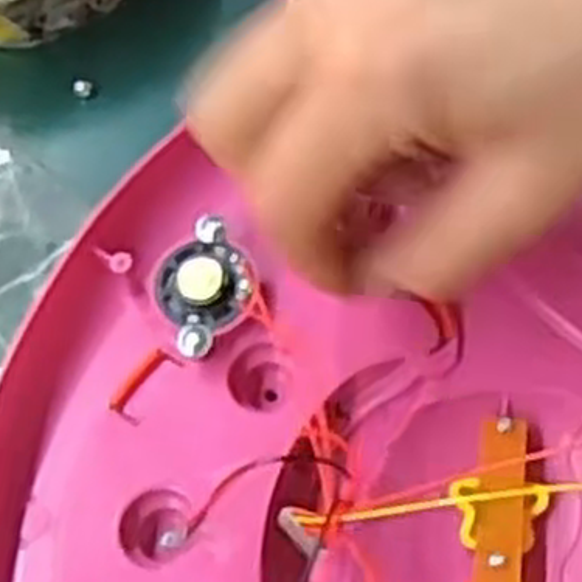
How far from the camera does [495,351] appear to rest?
1.137 feet

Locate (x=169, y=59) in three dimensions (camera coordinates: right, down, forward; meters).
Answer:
(-0.044, -0.085, 0.443)

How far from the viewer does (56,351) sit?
353mm

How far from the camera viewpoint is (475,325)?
0.35 meters

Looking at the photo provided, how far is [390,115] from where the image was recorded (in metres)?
0.26

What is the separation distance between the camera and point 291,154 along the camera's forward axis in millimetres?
270

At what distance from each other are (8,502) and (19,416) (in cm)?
2.4

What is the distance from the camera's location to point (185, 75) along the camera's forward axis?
0.44 metres

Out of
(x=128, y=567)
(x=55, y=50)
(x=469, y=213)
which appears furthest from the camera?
(x=55, y=50)

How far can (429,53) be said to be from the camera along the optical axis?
0.25 meters

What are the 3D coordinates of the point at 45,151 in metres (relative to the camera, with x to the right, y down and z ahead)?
(-0.088, -0.050, 0.439)

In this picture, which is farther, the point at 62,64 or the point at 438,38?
the point at 62,64

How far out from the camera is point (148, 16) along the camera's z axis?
0.44 metres

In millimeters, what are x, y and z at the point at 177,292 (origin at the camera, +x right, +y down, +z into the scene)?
(-32, 0, 346)

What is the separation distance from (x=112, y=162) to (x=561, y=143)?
21.5cm

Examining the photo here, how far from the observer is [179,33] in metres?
0.44

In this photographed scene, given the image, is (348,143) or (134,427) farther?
(134,427)

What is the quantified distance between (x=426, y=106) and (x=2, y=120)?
22.9 cm

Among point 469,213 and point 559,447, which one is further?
point 559,447

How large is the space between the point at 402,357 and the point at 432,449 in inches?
1.07

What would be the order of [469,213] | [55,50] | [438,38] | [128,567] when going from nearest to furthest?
1. [438,38]
2. [469,213]
3. [128,567]
4. [55,50]

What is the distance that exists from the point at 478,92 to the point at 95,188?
0.702 feet

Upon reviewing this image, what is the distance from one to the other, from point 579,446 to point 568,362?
0.02 meters
